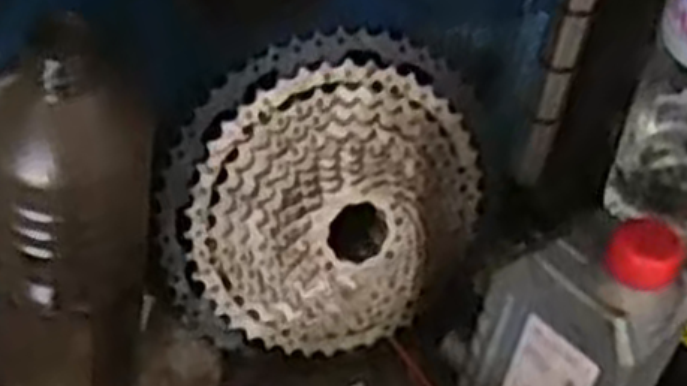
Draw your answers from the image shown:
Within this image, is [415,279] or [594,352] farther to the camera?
[415,279]

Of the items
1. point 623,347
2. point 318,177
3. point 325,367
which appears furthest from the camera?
point 325,367

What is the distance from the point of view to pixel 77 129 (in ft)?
1.542

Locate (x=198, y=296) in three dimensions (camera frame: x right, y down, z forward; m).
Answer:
(-0.078, 0.056, 0.634)

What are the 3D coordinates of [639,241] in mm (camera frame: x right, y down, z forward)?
(129, 21, 537)

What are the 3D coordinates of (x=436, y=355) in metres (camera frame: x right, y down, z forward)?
(0.053, 0.093, 0.687)

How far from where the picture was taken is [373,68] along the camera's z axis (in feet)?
2.057

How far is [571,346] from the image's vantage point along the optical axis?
566mm

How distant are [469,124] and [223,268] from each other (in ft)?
0.508

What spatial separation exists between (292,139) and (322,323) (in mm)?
111

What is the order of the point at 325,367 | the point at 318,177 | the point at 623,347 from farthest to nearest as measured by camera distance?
the point at 325,367 → the point at 318,177 → the point at 623,347

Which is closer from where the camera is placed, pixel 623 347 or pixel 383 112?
pixel 623 347

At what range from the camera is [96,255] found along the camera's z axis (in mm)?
513

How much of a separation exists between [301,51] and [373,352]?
18.0 centimetres

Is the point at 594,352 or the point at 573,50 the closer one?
the point at 594,352

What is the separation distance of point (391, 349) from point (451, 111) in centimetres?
13.9

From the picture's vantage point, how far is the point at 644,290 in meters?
0.542

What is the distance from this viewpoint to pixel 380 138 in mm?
628

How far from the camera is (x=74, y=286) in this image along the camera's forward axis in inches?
20.52

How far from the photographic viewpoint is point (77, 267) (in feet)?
1.685

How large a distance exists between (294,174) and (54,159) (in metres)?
0.169

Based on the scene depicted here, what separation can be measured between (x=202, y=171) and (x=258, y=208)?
0.035 meters

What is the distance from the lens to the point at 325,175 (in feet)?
2.007
